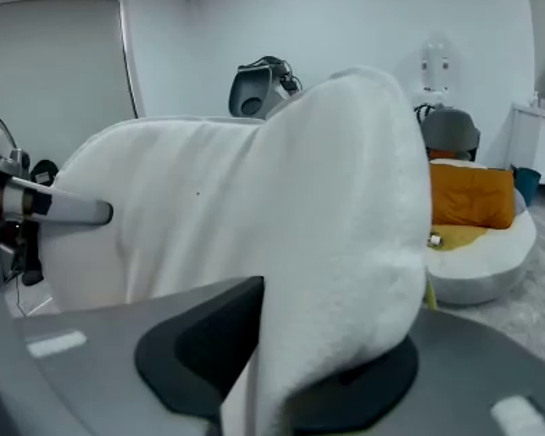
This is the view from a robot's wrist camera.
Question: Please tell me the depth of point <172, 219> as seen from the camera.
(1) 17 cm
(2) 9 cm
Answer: (1)

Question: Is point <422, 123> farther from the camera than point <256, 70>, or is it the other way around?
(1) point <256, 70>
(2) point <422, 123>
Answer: (1)

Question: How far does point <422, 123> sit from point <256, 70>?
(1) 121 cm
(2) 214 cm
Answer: (1)

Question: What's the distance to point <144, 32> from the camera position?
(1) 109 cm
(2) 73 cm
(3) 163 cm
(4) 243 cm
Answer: (3)

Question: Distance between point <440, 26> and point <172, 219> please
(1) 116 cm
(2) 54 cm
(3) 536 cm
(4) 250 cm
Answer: (4)

